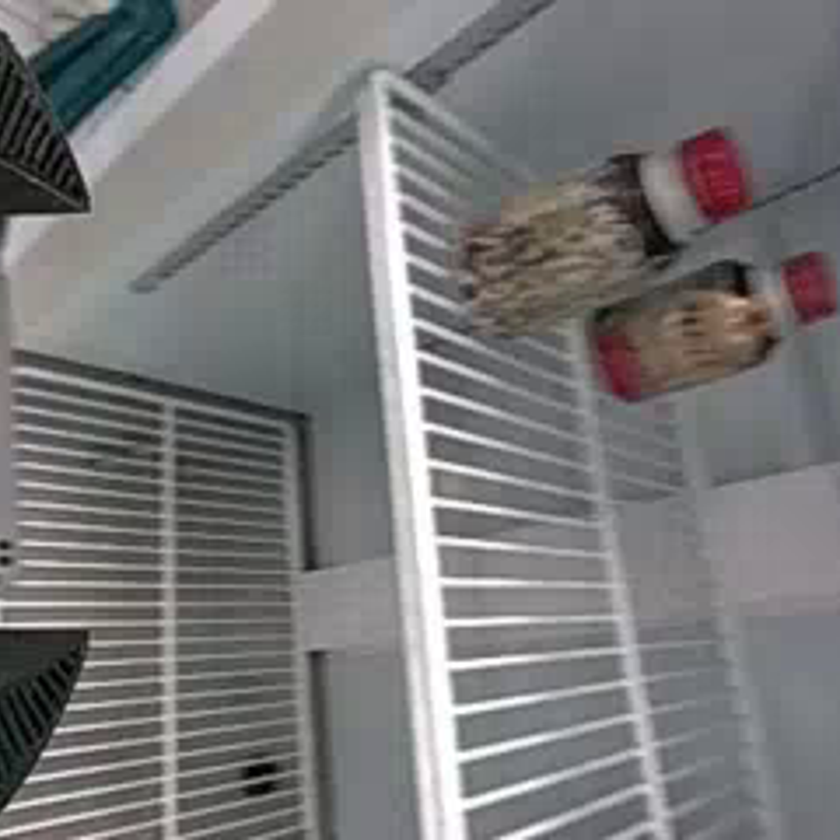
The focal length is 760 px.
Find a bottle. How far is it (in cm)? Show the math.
Position in the image: (698, 330)
Edge pixels: (696, 270), (731, 373)
Span in pixels = sqrt((731 - 696)^2 + (373 - 270)^2) = 109 px
Physical span: about 6.1 cm
Depth = focal length * physical span / span in pixels = 760 * 6.1 / 109 = 42.5 cm
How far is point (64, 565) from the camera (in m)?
0.689
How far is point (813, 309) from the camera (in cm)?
40.4
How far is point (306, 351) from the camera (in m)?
0.760
